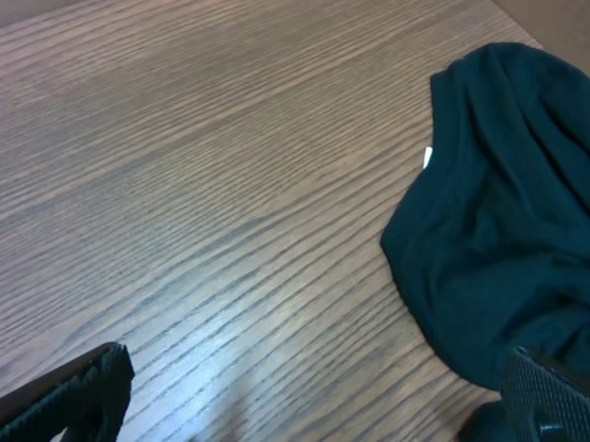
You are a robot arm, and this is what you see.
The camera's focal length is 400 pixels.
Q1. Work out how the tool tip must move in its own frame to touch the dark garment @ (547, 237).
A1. 159 millimetres to the right, then 54 millimetres down, then 174 millimetres forward.

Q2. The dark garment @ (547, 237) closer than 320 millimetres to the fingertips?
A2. Yes.

